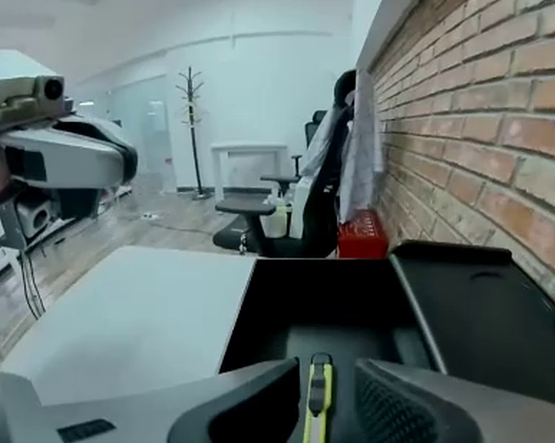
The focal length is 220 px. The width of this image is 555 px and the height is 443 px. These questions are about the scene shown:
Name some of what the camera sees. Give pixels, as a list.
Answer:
- open black box [287,290]
- yellow utility knife [311,435]
- white table [131,300]

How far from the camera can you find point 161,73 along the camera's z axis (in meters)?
2.88

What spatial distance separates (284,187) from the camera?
1439mm

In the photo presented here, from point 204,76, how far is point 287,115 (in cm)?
129.6

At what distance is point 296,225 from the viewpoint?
101.0 cm

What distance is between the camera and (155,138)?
326.5cm

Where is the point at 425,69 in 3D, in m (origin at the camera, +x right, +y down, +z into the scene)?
(0.438, -0.508, 0.532)

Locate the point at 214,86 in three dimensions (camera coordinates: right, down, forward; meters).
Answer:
(-0.892, -1.821, 2.788)

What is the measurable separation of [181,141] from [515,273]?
367.6 centimetres

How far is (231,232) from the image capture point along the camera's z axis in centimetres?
105.3

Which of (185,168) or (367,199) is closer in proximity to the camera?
(367,199)

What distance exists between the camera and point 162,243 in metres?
2.03

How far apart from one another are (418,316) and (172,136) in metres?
3.74

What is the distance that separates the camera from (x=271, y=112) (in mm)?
2743

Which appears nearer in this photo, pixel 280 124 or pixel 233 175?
pixel 280 124

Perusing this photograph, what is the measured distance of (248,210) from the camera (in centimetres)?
84.1

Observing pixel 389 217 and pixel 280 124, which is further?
pixel 280 124

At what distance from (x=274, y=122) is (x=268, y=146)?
1.970 ft
